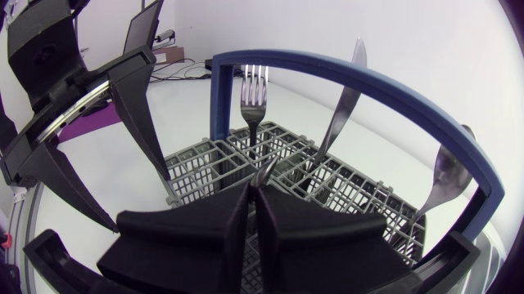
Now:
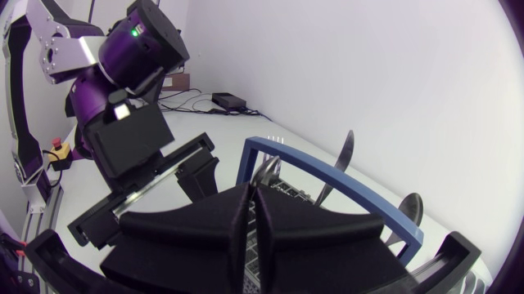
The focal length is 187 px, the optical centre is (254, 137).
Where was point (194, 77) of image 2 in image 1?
[187, 50]
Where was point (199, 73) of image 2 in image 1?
[191, 42]
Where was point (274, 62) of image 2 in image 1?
[267, 19]
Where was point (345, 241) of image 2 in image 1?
on the gripper
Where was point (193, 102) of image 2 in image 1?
[185, 70]
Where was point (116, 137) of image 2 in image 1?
moved
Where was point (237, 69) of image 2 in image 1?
[229, 32]
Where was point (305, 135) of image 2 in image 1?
[306, 93]
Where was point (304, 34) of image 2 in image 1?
out of view
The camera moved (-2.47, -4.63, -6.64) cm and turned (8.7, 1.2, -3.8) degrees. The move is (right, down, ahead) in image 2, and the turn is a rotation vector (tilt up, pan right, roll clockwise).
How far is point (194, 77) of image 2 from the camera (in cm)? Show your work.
Same point in image 1: (187, 50)
Lens distortion: too large to triangulate
Estimated depth ≈ 191.4 cm
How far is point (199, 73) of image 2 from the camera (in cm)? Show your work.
Same point in image 1: (191, 42)
Lens distortion: too large to triangulate
Estimated depth ≈ 176.0 cm
